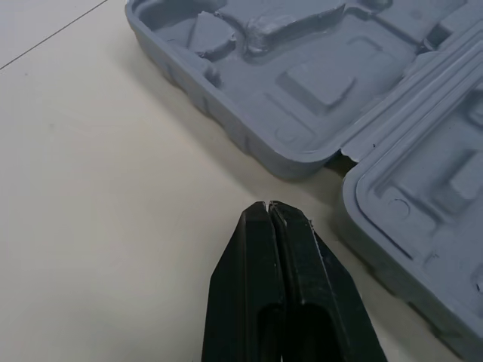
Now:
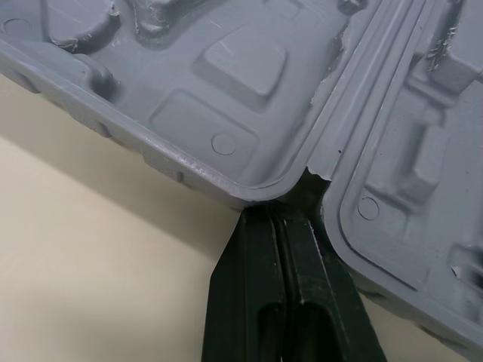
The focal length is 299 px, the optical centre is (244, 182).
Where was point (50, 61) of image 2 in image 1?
[186, 58]
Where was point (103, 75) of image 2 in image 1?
[214, 71]
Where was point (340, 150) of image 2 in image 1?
[375, 144]
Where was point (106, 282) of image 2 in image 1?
[178, 205]
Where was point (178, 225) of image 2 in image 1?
[237, 182]
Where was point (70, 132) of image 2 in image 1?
[184, 109]
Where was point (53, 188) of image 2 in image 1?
[164, 139]
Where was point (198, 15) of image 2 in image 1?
[291, 46]
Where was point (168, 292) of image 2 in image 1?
[217, 224]
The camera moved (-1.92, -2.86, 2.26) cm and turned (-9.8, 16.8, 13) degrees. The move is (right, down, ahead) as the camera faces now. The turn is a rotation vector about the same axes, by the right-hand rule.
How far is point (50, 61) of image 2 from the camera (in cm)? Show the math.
Match in image 1: (186, 58)
Lens distortion: small
With the camera's turn undone = (186, 58) rotated by (9.8, -16.8, -13) degrees = (35, 3)
Disparity in y = 3 - 61 = -58 px
Pixels from centre = 3 - 182 = -179 px
Depth = (focal length × move down - pixels from centre × move ahead) / disparity = (299 × (-2.86) - (-179) × 2.26) / (-58) = (-855.14 - (-404.54)) / (-58) = -450.6 / (-58) = 7.8 cm
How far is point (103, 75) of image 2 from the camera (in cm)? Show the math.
Match in image 1: (214, 71)
Lens distortion: small
With the camera's turn undone = (214, 71) rotated by (9.8, -16.8, -13) degrees = (77, 17)
Disparity in y = 17 - 75 = -58 px
Pixels from centre = 17 - 182 = -165 px
Depth = (focal length × move down - pixels from centre × move ahead) / disparity = (299 × (-2.86) - (-165) × 2.26) / (-58) = (-855.14 - (-372.9)) / (-58) = -482.24 / (-58) = 8.3 cm
